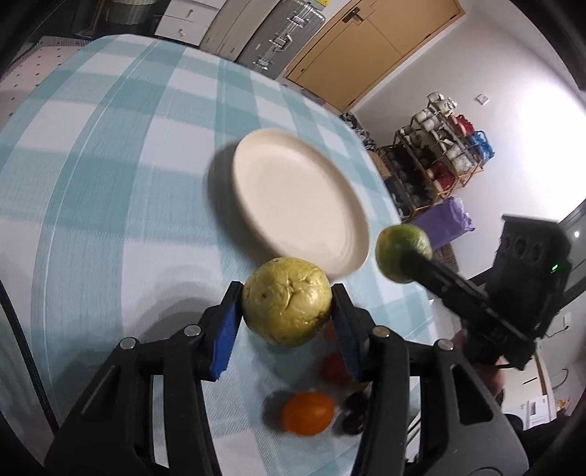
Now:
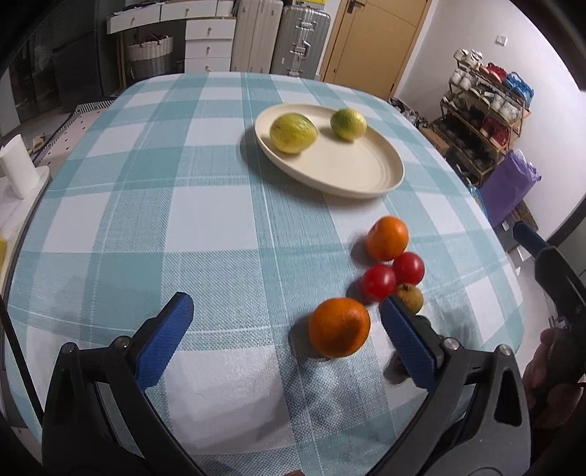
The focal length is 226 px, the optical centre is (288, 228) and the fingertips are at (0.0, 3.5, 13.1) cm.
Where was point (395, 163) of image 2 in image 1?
[361, 228]
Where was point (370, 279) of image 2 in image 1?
[323, 368]
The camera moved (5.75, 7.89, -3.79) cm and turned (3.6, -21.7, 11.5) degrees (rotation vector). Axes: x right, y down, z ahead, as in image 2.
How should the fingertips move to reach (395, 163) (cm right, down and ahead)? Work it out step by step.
In image 1: (361, 228)
Lens distortion: too large to triangulate
Depth by eye ~ 29.4 cm
Right of the camera ~ 15.7 cm
Down from the camera ~ -9.7 cm
From the fingertips = (right, down, depth) - fingertips = (15.7, -9.7, 29.4) - (0.0, 3.5, 13.1) = (15.7, -13.2, 16.3) cm
Would closing now pinch that exact spot? no
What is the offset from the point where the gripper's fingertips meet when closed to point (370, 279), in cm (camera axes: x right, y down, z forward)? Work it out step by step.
In image 1: (323, 368)
Lens distortion: too large to triangulate
Depth by eye ~ 16.7 cm
Right of the camera ~ 6.5 cm
Down from the camera ~ 4.0 cm
From the fingertips = (right, down, depth) - fingertips = (6.5, 4.0, 16.7) - (0.0, 3.5, 13.1) = (6.5, 0.5, 3.6) cm
Would closing now pinch that exact spot? no
